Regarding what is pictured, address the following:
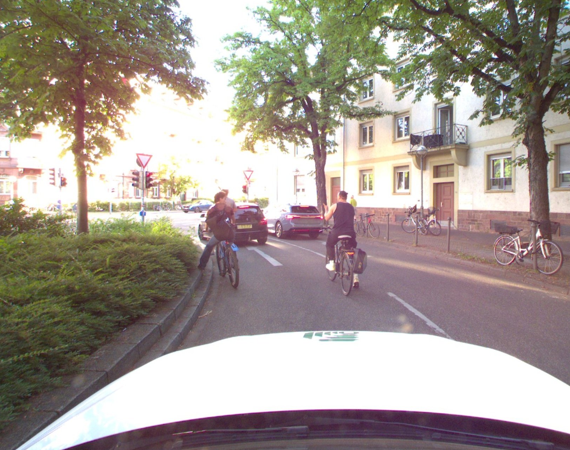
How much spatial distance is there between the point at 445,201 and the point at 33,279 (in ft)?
54.6

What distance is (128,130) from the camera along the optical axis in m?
10.8

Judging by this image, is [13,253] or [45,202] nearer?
[13,253]

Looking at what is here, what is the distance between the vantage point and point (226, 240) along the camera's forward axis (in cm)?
675

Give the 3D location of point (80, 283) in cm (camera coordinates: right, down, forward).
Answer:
(-207, 58, 389)

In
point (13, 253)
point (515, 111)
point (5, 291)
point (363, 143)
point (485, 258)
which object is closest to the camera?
point (5, 291)

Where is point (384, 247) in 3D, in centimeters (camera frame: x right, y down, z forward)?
(353, 76, 1166)

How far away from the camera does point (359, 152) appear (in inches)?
865

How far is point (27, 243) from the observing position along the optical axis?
18.1 feet

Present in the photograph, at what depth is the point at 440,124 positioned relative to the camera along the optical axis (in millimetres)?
16767

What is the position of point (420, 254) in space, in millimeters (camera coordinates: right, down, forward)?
(4013, 862, 9696)

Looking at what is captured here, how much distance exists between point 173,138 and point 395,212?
148 feet

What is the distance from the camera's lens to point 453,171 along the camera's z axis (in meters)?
15.5

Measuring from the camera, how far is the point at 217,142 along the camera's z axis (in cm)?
6493

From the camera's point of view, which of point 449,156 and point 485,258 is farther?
point 449,156

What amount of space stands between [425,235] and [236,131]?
45.8ft

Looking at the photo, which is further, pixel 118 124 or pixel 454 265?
pixel 118 124

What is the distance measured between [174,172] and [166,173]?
1.57m

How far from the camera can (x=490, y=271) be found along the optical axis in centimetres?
722

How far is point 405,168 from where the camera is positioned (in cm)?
1883

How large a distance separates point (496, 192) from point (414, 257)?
7272 millimetres

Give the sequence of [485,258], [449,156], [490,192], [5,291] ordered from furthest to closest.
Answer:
[449,156]
[490,192]
[485,258]
[5,291]

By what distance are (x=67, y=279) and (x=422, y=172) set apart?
17.1 metres
